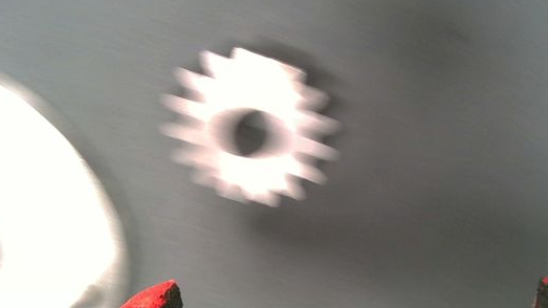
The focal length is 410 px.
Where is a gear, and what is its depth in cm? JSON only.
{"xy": [250, 83], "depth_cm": 12.1}
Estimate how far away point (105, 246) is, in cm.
14.5
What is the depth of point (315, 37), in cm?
11.8
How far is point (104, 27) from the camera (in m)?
0.117
